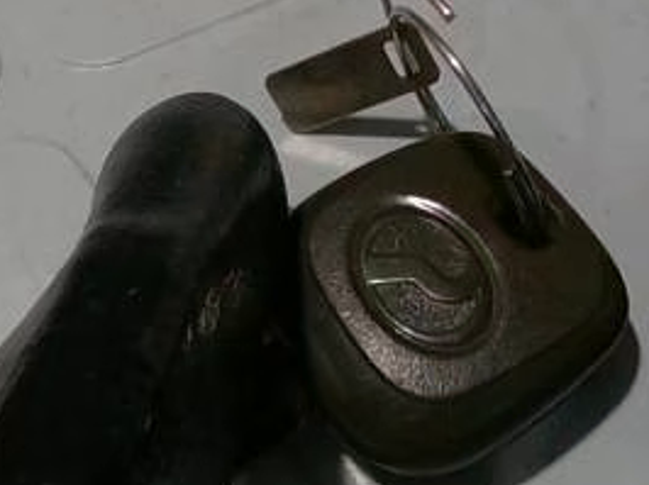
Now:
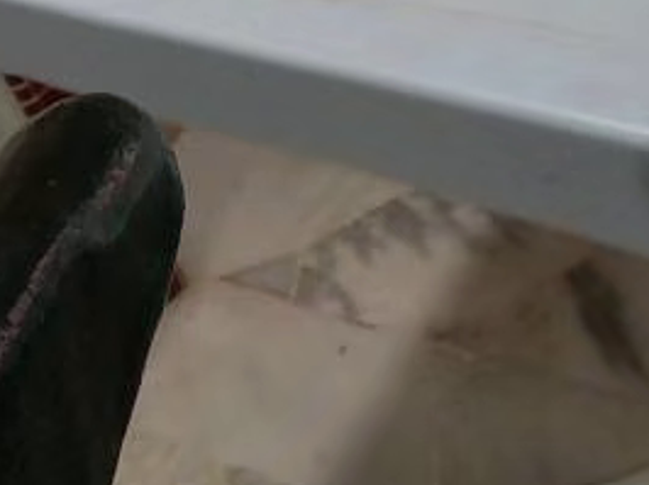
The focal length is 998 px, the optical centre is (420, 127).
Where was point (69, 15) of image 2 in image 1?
out of view
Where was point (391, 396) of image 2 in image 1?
out of view
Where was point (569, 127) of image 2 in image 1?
out of view
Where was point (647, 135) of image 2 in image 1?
out of view
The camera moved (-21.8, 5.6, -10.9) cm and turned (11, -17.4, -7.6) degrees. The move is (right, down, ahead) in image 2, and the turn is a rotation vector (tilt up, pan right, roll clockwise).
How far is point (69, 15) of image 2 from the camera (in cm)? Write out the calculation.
Same point in image 1: out of view, so can't triangulate
Depth by eye ~ 33.5 cm
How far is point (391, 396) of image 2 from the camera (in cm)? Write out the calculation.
Same point in image 1: out of view, so can't triangulate
Depth by eye ~ 102.2 cm
